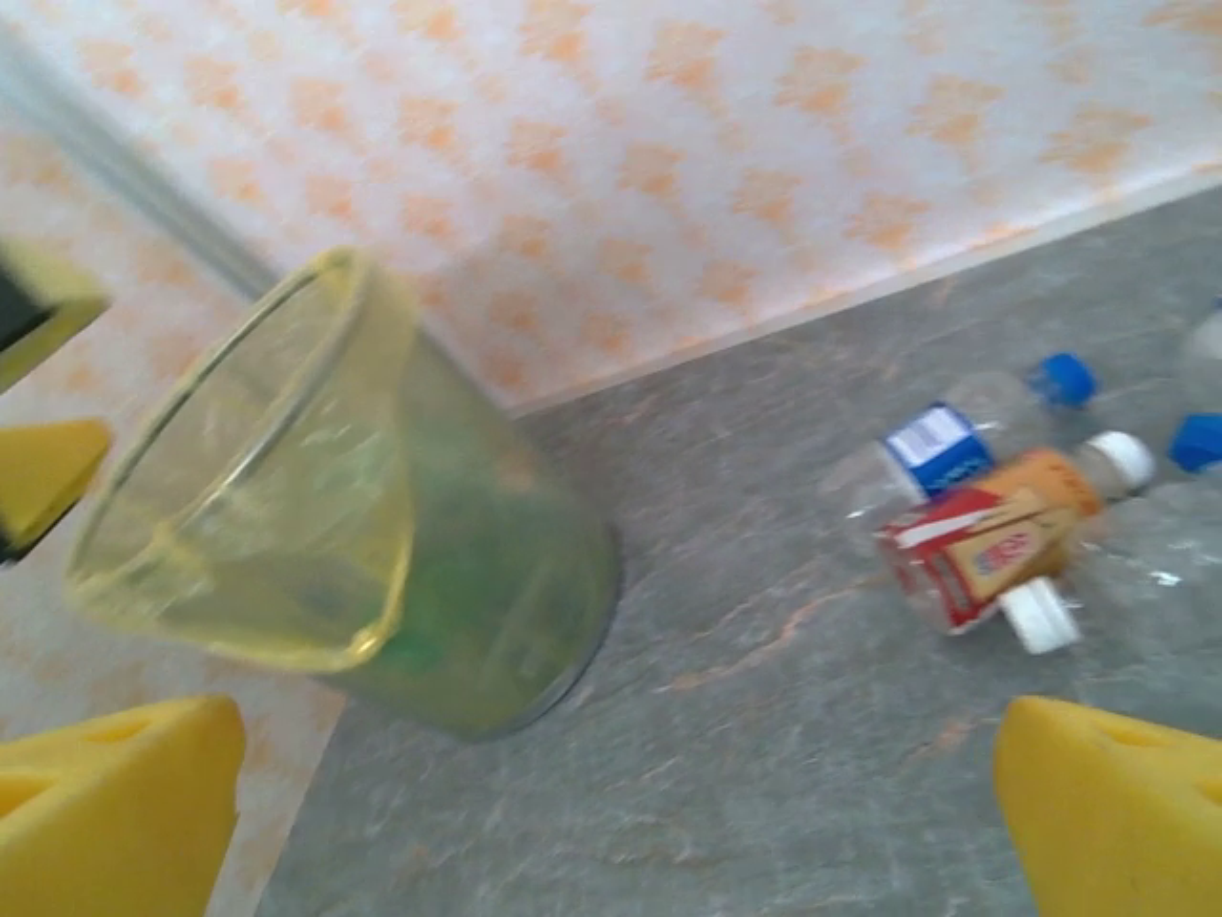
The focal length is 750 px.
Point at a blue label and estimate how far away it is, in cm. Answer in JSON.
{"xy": [940, 449], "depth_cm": 40.0}
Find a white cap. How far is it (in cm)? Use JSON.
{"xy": [1037, 612], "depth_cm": 32.8}
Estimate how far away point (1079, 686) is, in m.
0.34
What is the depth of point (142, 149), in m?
0.69
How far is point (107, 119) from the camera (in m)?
0.68
